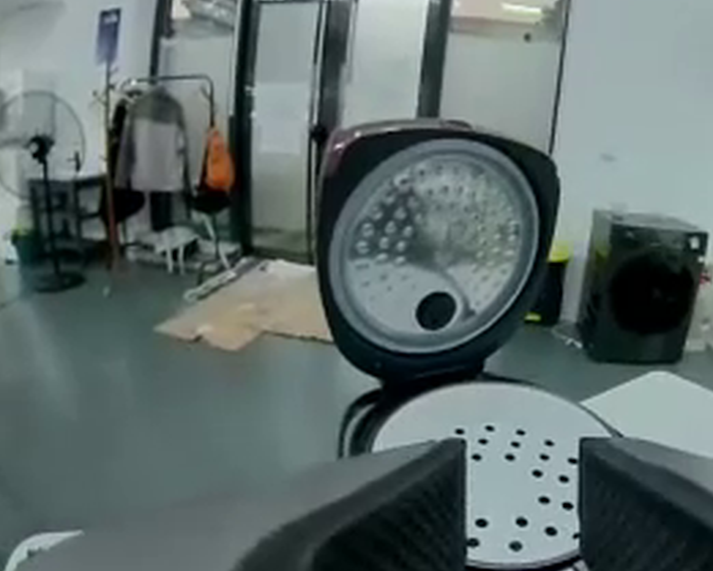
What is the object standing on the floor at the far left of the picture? A pedestal fan
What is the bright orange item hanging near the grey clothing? An orange bag or garment
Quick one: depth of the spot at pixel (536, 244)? 0.4 m
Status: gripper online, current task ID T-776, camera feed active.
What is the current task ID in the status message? The current task ID is T-776.
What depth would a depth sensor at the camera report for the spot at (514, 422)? 0.4 m
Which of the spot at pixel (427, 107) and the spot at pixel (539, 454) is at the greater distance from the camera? The spot at pixel (427, 107)
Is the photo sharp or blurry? The photo is somewhat blurry and low in detail, especially in the background.
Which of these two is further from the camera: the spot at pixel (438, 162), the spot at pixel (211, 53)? The spot at pixel (211, 53)
